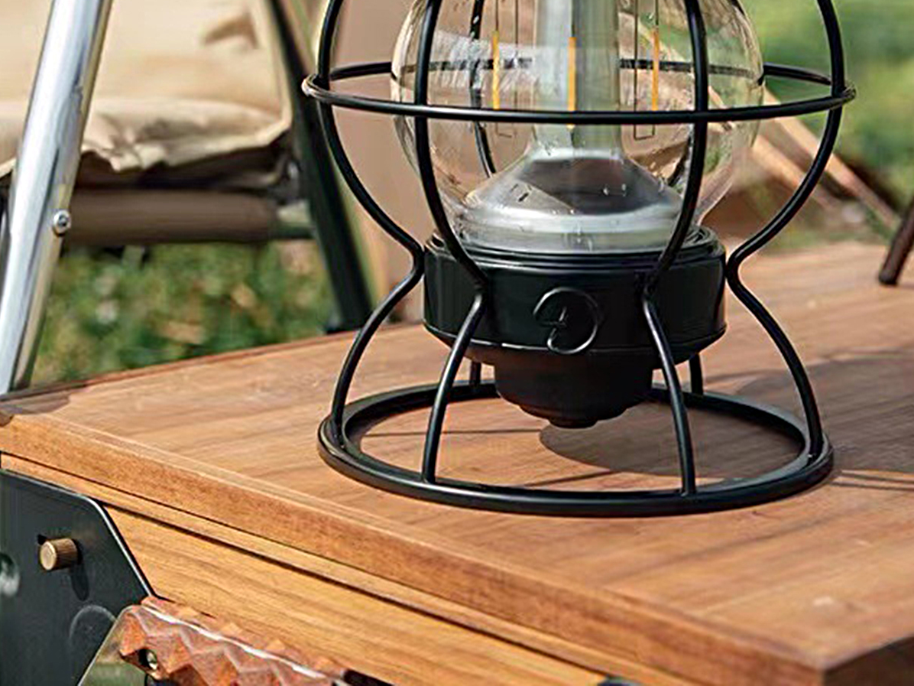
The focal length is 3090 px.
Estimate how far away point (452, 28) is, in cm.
92.0
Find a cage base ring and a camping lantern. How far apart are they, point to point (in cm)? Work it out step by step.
Cage base ring: pixel (572, 499), depth ≈ 86.8 cm
Camping lantern: pixel (575, 97), depth ≈ 88.8 cm
Gap across the image ≈ 11.2 cm
Depth gap = 88.8 - 86.8 = 2.0 cm
Straight-line distance = sqrt(gap across the image^2 + depth gap^2) = sqrt(11.2^2 + 2.0^2) = 11.4 cm
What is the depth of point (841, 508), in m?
0.88
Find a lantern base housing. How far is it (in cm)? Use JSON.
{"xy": [577, 323], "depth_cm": 88.2}
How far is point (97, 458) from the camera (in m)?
0.94
